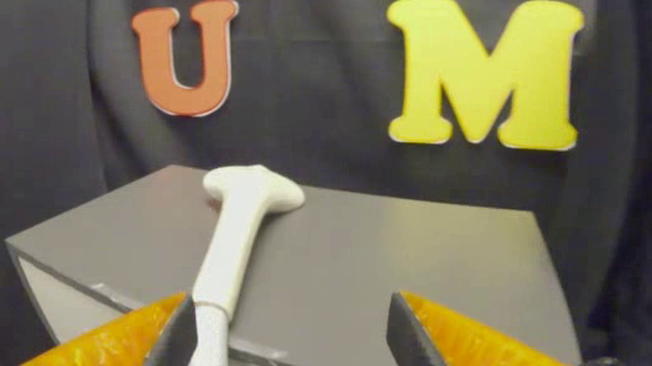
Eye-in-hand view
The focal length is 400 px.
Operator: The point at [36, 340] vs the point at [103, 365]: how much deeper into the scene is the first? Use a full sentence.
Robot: The point at [36, 340] sits deeper in the scene than the point at [103, 365], by 69.3 centimeters.
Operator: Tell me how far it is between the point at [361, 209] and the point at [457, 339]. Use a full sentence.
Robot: In the real scene, the point at [361, 209] and the point at [457, 339] are separated by 33.7 centimeters, point to point.
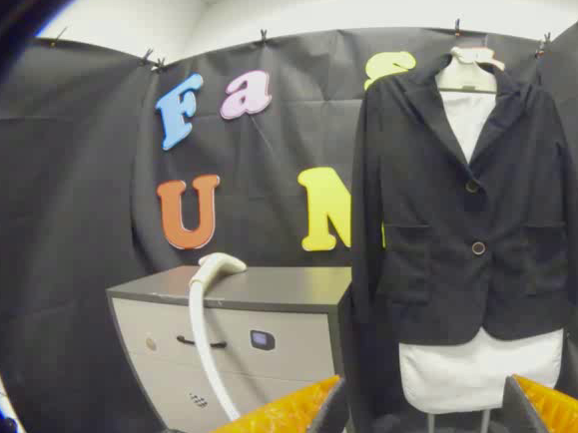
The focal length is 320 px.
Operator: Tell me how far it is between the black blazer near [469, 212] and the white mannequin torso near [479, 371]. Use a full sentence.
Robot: In the real scene, the black blazer near [469, 212] and the white mannequin torso near [479, 371] are separated by 34.0 centimeters, point to point.
